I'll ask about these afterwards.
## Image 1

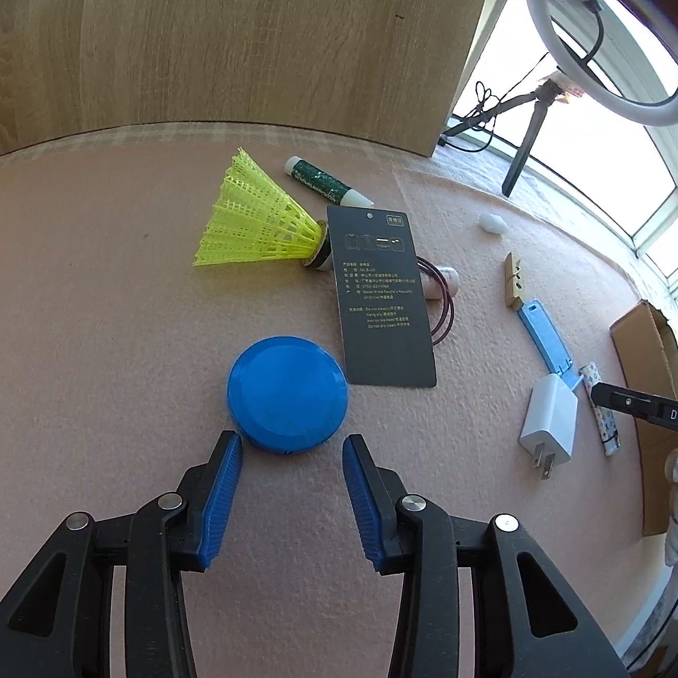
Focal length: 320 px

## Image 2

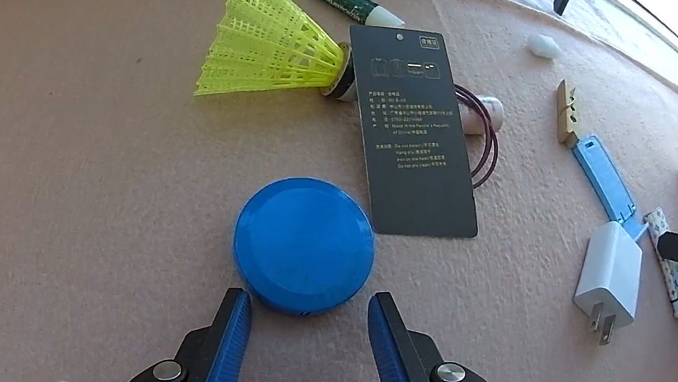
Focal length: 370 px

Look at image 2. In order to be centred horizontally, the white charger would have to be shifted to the left.
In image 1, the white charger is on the right.
